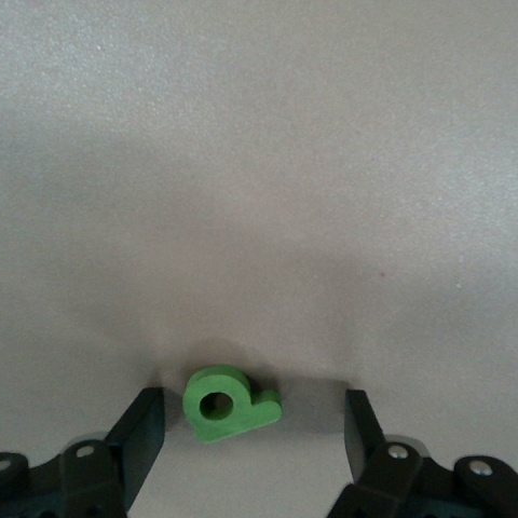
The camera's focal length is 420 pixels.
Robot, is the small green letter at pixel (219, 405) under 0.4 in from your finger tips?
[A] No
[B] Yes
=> [A] No
